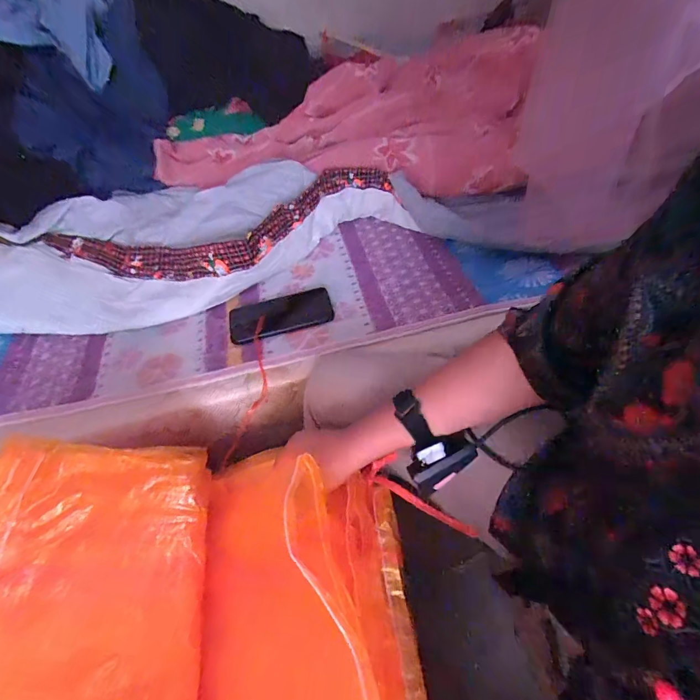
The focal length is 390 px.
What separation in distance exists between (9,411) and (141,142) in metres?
0.573

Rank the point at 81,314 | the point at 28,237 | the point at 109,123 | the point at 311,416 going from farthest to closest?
the point at 109,123 > the point at 28,237 > the point at 81,314 > the point at 311,416

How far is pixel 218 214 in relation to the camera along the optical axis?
64.5 cm

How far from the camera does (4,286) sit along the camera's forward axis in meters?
0.607

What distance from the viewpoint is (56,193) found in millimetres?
722

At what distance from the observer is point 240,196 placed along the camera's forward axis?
2.068ft

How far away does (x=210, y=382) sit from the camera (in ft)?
1.795

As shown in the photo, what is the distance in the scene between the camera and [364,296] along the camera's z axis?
614mm

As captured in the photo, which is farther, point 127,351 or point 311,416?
point 127,351

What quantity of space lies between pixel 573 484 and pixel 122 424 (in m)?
0.554

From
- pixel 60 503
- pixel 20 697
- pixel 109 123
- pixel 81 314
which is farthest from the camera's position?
pixel 109 123

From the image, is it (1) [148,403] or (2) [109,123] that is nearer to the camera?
(1) [148,403]

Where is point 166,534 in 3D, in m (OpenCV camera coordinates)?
(-0.182, 0.183, 0.382)

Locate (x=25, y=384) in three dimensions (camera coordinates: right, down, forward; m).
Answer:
(-0.487, 0.052, 0.578)

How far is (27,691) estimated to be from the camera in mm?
276

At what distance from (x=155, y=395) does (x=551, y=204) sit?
67.1 cm

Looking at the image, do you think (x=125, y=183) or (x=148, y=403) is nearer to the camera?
(x=148, y=403)

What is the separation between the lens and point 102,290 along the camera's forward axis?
632mm

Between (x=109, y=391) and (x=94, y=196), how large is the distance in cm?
40.3

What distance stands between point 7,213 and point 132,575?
28.85 inches

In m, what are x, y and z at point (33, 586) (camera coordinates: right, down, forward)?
(-0.254, 0.190, 0.309)

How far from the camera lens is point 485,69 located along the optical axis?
68.5cm

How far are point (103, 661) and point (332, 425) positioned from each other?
11.42 inches
